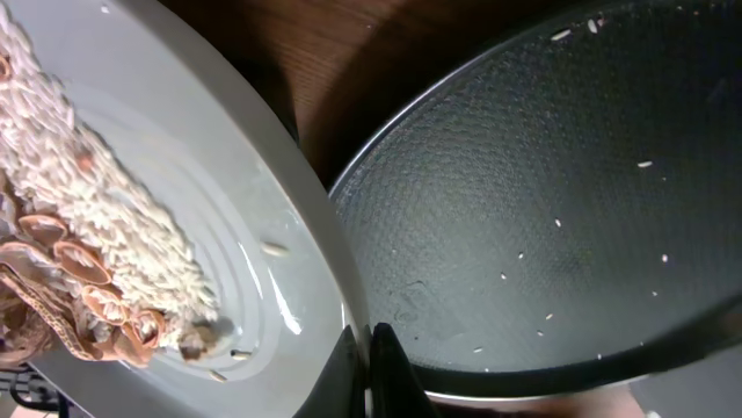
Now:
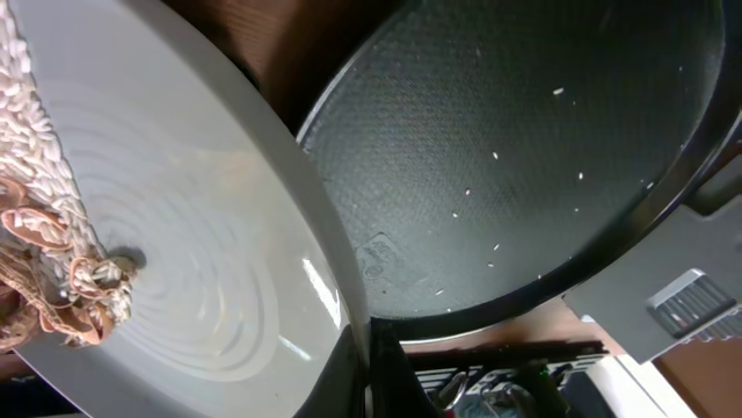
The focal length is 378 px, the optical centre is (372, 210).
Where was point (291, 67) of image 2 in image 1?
[341, 110]
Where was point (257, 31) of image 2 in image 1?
[311, 74]
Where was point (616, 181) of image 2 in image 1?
[712, 271]
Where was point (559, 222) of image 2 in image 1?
[630, 303]
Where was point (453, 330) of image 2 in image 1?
[490, 392]
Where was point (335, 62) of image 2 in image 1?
[387, 109]
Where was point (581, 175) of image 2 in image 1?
[665, 258]
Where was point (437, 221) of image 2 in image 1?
[483, 279]
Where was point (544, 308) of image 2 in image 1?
[605, 393]
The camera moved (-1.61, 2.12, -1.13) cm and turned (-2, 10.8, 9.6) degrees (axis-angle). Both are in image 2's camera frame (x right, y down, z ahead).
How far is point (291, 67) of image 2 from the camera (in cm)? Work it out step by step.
Match in image 1: (341, 110)
Lens distortion: small
Without the rotation = (341, 110) rotated by (2, -10.8, -9.6) degrees = (248, 105)
Disparity in x = 248 - 291 = -43 px
Pixels from centre = 248 - 372 = -124 px
Depth = (focal length × move right - pixels from centre × move ahead) / disparity = (378 × (-1.61) - (-124) × (-1.13)) / (-43) = (-608.58 - 140.12) / (-43) = -748.7 / (-43) = 17.4 cm
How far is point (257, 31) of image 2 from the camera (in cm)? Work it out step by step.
Match in image 1: (311, 74)
Lens distortion: small
Without the rotation = (311, 74) rotated by (2, -10.8, -9.6) degrees = (208, 70)
Disparity in x = 208 - 257 = -49 px
Pixels from centre = 208 - 372 = -164 px
Depth = (focal length × move right - pixels from centre × move ahead) / disparity = (378 × (-1.61) - (-164) × (-1.13)) / (-49) = (-608.58 - 185.32) / (-49) = -793.9 / (-49) = 16.2 cm
